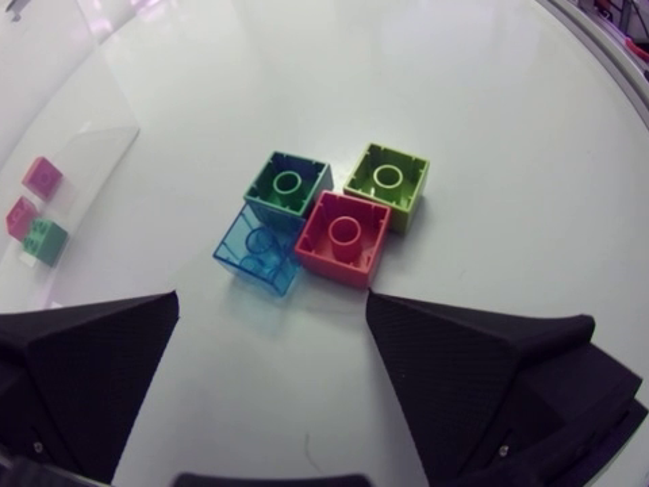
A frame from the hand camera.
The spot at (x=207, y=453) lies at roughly 10.8 cm from the camera.
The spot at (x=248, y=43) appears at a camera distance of 26.4 cm.
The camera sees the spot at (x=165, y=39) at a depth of 33.3 cm.
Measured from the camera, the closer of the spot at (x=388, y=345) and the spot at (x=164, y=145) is the spot at (x=388, y=345).
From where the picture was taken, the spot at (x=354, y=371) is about 12.1 cm away.
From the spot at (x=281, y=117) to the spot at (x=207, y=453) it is 20.5 cm.
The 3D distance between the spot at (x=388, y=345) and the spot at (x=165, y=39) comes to 47.8 cm.
